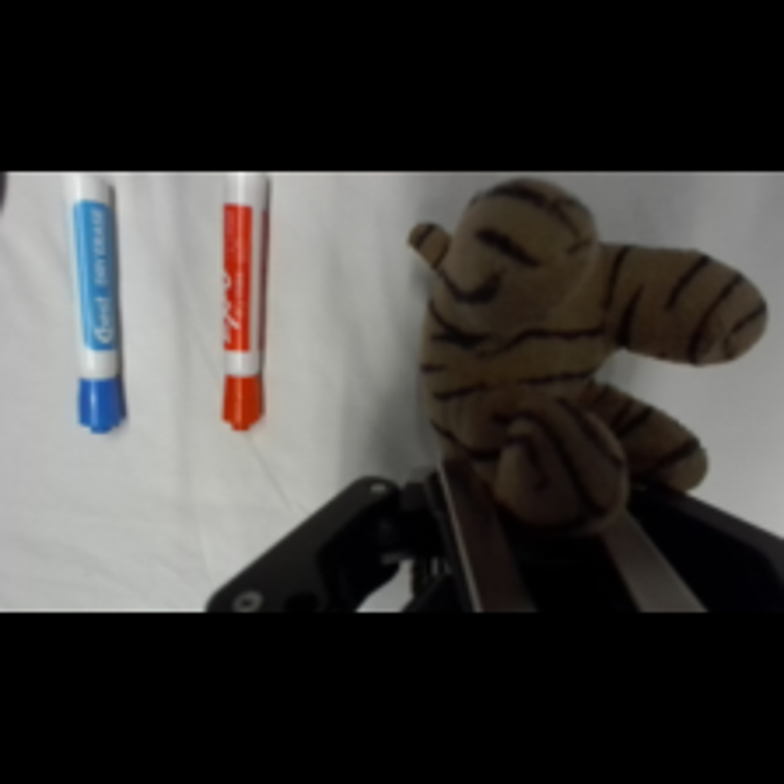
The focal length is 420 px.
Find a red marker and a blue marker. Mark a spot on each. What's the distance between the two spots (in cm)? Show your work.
Red marker: pixel (243, 299), depth ≈ 19.5 cm
Blue marker: pixel (96, 299), depth ≈ 20.2 cm
Difference across the image ≈ 7.3 cm
Depth difference = 20.2 − 19.5 = 0.7 cm
Straight-line distance = √(difference across the image² + depth difference²) = √(7.3² + 0.7²) = 7.3 cm
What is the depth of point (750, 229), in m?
0.19
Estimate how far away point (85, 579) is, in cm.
25.1
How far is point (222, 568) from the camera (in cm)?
24.4
